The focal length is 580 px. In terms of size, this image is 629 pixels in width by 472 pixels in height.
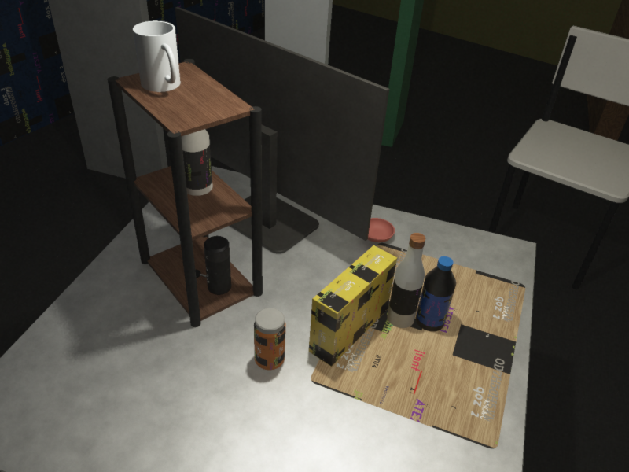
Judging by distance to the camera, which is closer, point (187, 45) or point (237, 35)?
point (237, 35)

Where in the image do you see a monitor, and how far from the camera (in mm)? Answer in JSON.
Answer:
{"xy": [299, 130], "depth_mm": 1284}

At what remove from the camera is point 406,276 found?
117.8cm

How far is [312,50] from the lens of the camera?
2.453 metres

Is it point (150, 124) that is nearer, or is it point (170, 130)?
point (170, 130)

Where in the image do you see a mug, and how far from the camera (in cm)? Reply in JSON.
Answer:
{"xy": [157, 56], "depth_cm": 102.0}

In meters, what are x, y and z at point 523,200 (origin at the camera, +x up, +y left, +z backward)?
(0.167, -0.999, -2.799)

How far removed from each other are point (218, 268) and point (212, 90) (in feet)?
1.238

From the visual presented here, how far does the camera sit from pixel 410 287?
1.188 metres

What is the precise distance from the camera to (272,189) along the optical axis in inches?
55.81

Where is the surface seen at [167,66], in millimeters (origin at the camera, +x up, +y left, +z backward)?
(301, 261, -1040)

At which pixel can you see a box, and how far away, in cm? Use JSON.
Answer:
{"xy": [351, 304], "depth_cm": 111.2}

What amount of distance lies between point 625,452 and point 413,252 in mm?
1183

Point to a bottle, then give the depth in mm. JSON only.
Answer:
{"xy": [436, 296], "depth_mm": 1197}

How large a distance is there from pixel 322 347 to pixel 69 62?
6.275ft

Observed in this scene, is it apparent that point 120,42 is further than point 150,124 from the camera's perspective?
No

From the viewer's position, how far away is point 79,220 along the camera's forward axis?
2.512 meters

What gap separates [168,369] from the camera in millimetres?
1153

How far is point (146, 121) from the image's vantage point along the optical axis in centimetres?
251.3

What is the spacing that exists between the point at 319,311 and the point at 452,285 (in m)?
0.286

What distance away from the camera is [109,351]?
3.868 feet
